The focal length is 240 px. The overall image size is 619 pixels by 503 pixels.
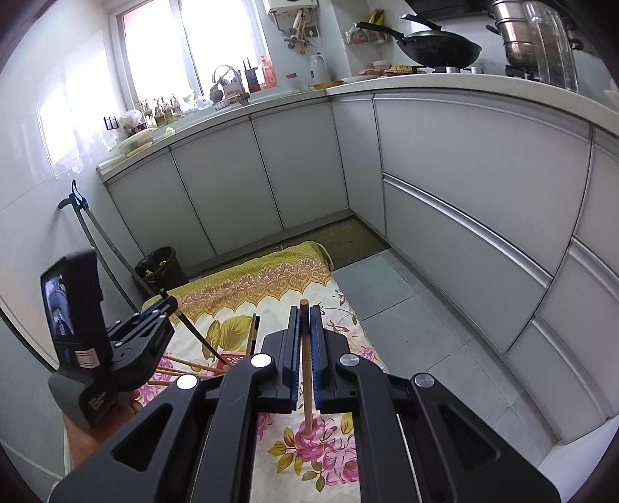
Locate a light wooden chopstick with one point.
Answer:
(306, 372)

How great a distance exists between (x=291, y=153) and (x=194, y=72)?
3.510 ft

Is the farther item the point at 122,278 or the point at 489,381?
the point at 122,278

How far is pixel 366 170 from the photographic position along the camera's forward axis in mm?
982

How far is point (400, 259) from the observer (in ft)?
3.429

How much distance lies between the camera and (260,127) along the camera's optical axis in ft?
3.197

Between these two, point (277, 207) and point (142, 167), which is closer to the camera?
point (142, 167)

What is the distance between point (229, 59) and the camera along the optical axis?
1193 millimetres

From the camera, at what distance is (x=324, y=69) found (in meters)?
1.212

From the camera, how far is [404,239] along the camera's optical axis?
0.906m

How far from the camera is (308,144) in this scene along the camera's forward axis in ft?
3.574

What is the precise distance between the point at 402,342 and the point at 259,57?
185.5cm

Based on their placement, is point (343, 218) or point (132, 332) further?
point (343, 218)

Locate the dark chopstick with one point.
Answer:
(201, 337)

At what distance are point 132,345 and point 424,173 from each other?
0.773 meters

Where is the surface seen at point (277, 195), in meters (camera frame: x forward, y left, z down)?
(1.189, 0.144, -0.308)

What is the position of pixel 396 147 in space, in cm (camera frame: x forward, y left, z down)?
(71.0, -31.1, -36.9)

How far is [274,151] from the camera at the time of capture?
105.9 cm

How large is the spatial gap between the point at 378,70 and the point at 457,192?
1049mm

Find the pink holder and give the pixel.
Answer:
[232, 358]
